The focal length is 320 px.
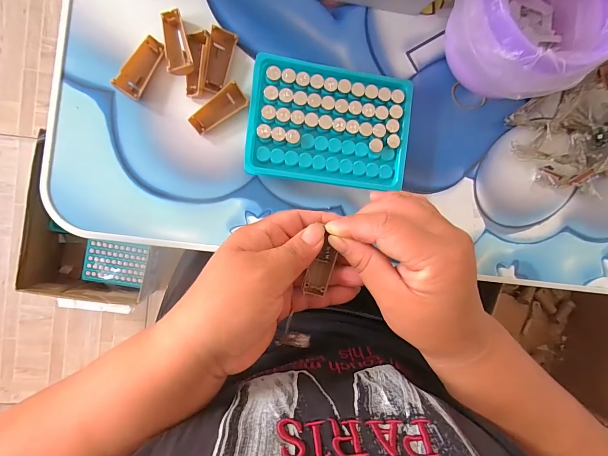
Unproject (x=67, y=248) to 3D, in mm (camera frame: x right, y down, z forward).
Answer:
(-540, 46, 735)

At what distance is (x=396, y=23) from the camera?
293 millimetres

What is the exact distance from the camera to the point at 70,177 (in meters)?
0.254

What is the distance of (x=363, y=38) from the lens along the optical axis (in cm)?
28.8

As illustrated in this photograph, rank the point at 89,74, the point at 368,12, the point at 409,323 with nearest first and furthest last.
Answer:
1. the point at 409,323
2. the point at 89,74
3. the point at 368,12

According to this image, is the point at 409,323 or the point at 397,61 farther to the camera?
the point at 397,61

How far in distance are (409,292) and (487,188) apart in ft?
0.574

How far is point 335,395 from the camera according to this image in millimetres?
197

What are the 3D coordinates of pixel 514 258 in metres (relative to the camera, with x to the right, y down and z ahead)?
(0.202, 0.029, 0.310)

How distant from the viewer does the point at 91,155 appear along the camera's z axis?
25.6 centimetres

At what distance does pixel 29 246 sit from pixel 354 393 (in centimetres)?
70.2

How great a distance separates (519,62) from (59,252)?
33.85 inches

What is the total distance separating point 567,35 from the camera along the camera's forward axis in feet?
0.885

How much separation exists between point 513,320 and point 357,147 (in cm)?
52.1

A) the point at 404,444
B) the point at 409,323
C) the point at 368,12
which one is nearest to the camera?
the point at 404,444

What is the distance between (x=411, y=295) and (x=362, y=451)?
3.42 inches

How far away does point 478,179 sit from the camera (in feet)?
0.997

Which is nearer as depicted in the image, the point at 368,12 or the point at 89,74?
the point at 89,74

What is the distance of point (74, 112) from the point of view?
254mm

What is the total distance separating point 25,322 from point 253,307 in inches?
32.89

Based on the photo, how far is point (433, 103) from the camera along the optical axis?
29.9cm

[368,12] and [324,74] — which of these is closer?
[324,74]

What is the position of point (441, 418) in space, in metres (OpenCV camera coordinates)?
(0.080, 0.110, 0.187)
